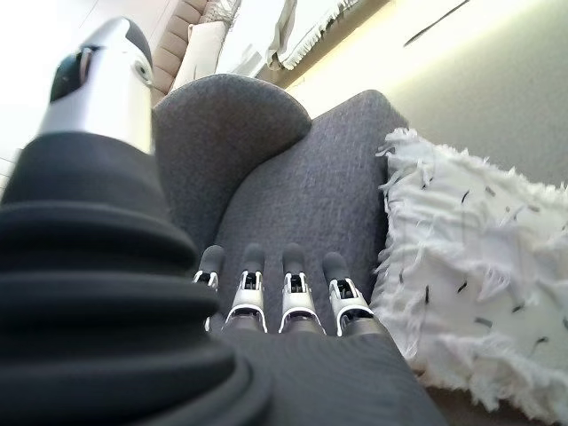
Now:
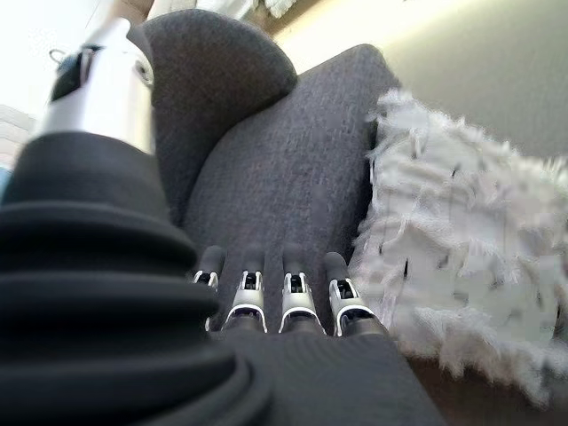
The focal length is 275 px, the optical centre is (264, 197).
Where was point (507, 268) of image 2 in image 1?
[526, 290]
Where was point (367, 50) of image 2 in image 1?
[373, 94]
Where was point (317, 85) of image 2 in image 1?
[329, 128]
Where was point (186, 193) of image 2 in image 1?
[214, 231]
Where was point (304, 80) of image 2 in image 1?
[318, 124]
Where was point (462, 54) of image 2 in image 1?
[467, 91]
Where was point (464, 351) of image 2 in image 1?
[495, 381]
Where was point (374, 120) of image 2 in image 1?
[384, 155]
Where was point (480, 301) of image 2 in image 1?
[504, 327]
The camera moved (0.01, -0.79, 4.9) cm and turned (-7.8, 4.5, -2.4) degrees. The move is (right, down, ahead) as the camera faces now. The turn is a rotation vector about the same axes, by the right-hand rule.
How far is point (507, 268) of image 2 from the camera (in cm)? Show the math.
In image 1: (526, 290)
Lens distortion: too large to triangulate
Depth: about 36.1 cm
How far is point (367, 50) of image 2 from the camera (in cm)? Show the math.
In image 1: (373, 94)
Lens distortion: small
With the camera's turn undone = (373, 94) rotated by (7.8, -4.5, 2.4) degrees = (360, 57)
Shift in x = 360 - 367 = -7 px, too small to triangulate
Depth: about 51.9 cm
